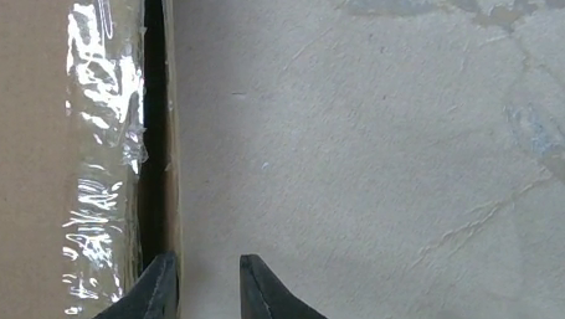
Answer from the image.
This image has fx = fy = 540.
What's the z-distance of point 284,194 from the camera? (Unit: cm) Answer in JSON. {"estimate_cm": 21.0}
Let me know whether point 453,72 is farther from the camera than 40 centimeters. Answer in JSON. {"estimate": false}
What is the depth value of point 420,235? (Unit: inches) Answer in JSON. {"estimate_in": 8.5}
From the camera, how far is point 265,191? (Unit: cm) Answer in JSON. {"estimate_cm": 20.9}
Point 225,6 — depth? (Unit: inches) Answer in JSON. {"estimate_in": 8.0}
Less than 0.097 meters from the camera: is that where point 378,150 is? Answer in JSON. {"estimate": false}
